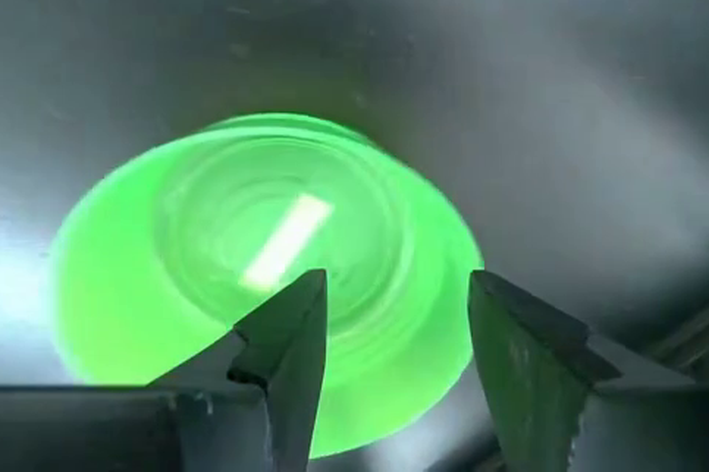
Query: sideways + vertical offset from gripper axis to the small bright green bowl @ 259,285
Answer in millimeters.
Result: left: 42 millimetres; down: 32 millimetres
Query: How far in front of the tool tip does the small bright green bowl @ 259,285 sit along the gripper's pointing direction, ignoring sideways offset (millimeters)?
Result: 59 millimetres
